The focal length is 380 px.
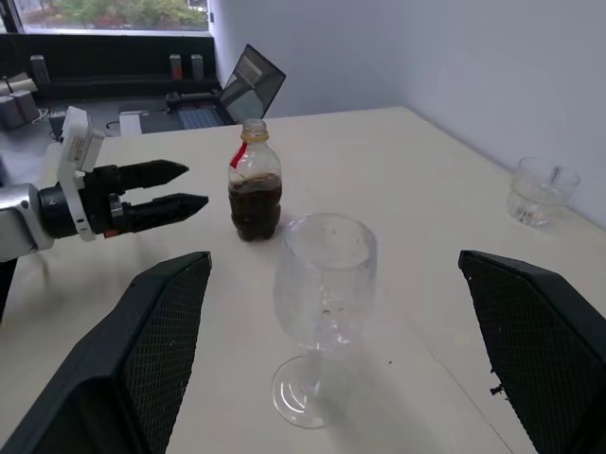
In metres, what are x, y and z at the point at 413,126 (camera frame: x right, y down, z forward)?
(0.249, -0.213, 0.800)

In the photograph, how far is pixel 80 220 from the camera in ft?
1.06

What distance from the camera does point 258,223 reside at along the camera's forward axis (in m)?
0.47

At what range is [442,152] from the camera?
0.72 m

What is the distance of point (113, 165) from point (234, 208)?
14.9cm

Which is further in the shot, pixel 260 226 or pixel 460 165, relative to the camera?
pixel 460 165

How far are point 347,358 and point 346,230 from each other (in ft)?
0.56

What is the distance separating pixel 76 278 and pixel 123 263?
52 millimetres

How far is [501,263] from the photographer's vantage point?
85 millimetres

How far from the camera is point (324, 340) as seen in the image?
0.799 ft

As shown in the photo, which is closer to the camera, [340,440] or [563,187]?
[340,440]

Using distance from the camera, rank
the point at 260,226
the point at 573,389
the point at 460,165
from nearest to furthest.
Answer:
the point at 573,389, the point at 260,226, the point at 460,165

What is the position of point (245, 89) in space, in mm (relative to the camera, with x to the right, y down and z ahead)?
(-141, -375, 1029)

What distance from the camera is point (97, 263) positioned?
0.44 metres

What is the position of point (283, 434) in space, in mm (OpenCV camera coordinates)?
(-11, 172, 307)

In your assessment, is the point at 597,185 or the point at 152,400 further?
the point at 597,185

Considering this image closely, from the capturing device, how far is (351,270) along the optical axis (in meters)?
0.21

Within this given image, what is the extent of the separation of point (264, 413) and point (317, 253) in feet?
0.53

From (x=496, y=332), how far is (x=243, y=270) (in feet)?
1.25

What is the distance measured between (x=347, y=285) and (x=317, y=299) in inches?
0.81

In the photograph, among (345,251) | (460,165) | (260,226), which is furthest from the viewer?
(460,165)

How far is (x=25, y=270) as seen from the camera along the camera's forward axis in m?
0.42

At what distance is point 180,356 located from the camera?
3.12 inches
